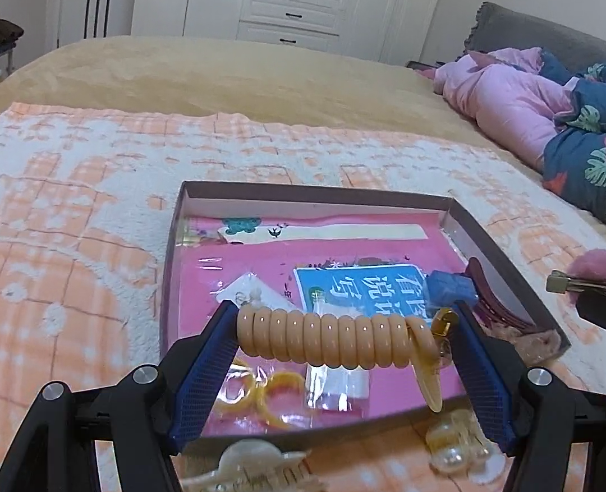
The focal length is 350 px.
Q: Relative to the spot at pixel <366, 227>, how far back does the spot at pixel <410, 22> sit?
A: 1.959 m
Q: Camera distance of the spot at pixel <578, 267>?
A: 0.147 m
Q: the depth at the spot at pixel <454, 55>?
A: 2.159 m
Q: How far off is the spot at pixel <315, 28> from whoever took this picture?
A: 2.233 m
Q: Estimate the real-world distance between the spot at pixel <283, 64> and the spot at pixel <578, 267>.
A: 1.096 m
Q: Work out how far the spot at pixel <283, 64> is from the camera's viewpoint.
A: 1.029 m
Q: Camera distance of the spot at pixel <532, 306>?
A: 0.265 m
